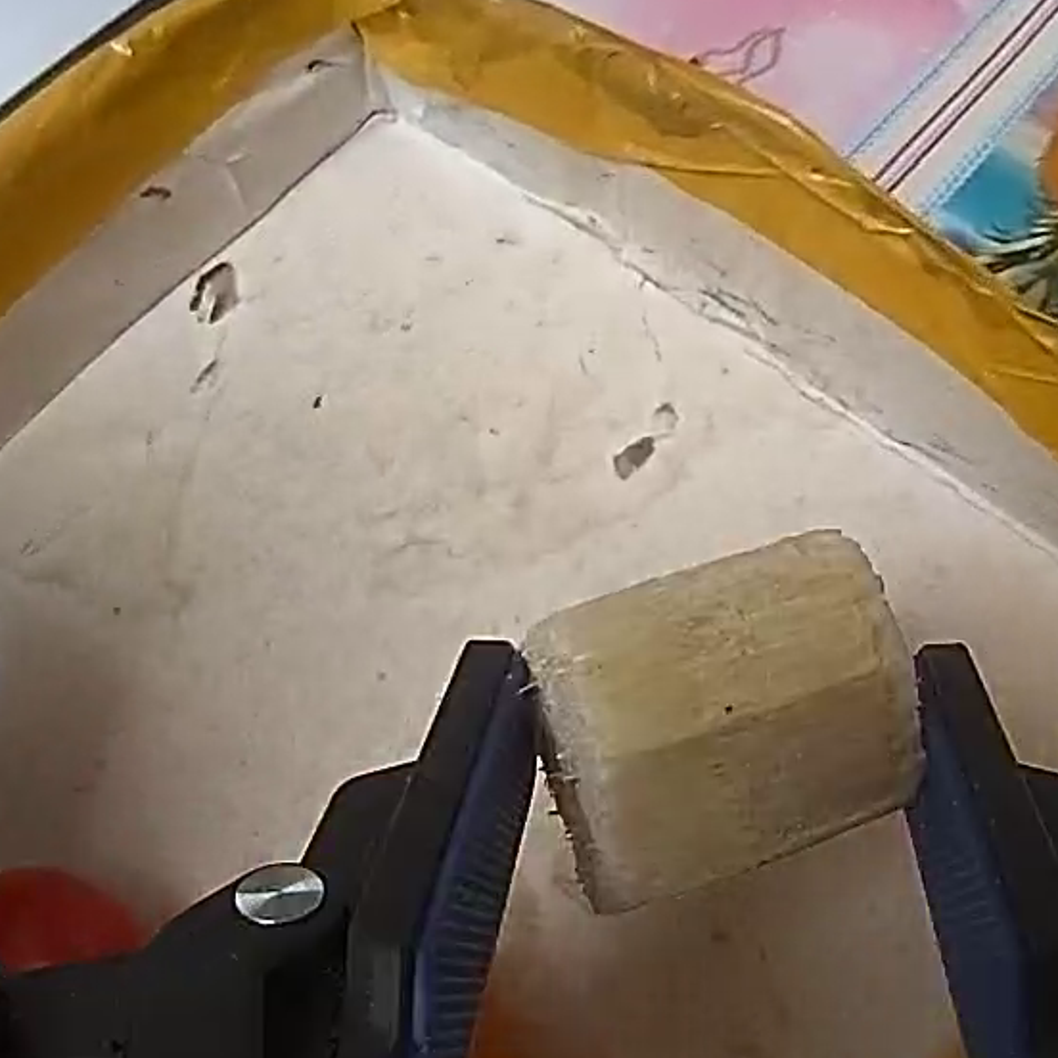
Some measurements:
Query: Looking through the camera, how would the pale beige block @ x=727, y=712 have to move, left/right, up/down and forward/back, to end up at the red fruit @ x=35, y=919?
Result: 9 cm left, 4 cm down, 2 cm forward
Query: Does the width of the pale beige block @ x=727, y=712 fall short of 6.6 cm? Return a boolean.
Result: True
